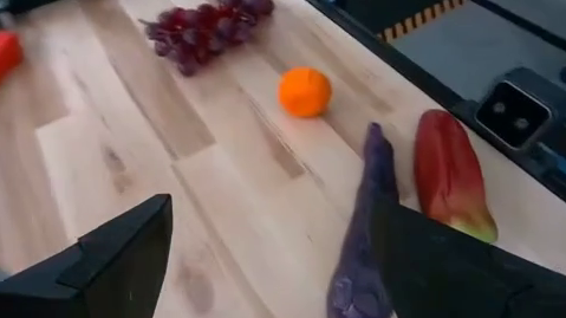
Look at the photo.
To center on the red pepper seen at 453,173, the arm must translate right.
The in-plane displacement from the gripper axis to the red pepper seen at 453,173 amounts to 12.9 cm right and 4.6 cm down.
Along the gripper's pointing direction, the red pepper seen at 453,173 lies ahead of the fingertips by 13.5 cm.
